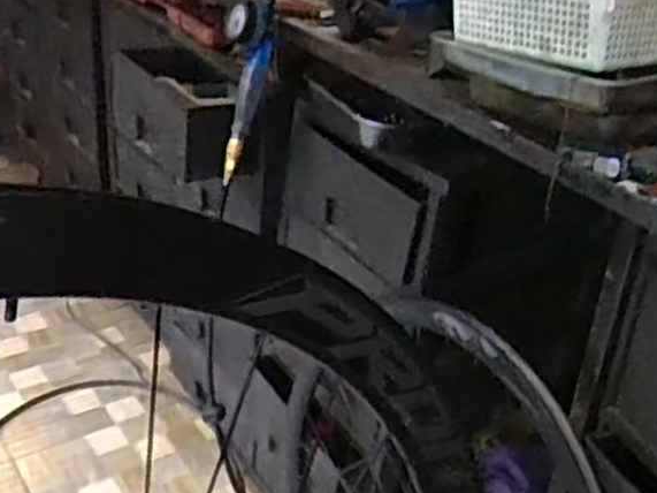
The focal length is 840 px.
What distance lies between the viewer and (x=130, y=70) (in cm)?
142.0

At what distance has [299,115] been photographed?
130.4cm

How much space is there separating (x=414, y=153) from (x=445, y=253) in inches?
5.50

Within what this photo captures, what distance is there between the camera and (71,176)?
2.275m

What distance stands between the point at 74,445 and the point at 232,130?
77.1cm

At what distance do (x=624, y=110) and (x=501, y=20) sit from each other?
0.573 feet

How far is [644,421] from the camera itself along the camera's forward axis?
858 millimetres

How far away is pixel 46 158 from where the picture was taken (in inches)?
95.69

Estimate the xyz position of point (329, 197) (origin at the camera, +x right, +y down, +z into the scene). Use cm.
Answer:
(0.2, -7.4, 127.4)

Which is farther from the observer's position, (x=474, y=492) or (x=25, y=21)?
(x=25, y=21)

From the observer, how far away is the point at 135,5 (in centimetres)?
172.1

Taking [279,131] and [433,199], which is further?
[279,131]

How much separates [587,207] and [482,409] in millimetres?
469

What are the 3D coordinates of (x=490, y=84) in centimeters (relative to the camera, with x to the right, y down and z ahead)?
(19.7, -19.6, 100.7)

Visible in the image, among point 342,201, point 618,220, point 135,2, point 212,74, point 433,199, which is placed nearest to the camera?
point 618,220

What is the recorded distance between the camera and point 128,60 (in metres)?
1.430

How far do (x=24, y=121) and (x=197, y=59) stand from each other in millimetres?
1341

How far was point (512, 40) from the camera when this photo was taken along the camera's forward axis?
3.054 feet

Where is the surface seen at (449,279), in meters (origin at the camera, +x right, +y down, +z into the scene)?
(0.158, 0.043, 1.091)

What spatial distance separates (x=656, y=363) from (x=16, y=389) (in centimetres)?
140.6

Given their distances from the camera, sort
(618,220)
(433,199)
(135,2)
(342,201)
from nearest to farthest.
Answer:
(618,220) < (433,199) < (342,201) < (135,2)

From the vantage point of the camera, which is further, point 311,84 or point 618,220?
point 311,84

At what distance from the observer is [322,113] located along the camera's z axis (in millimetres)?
1255
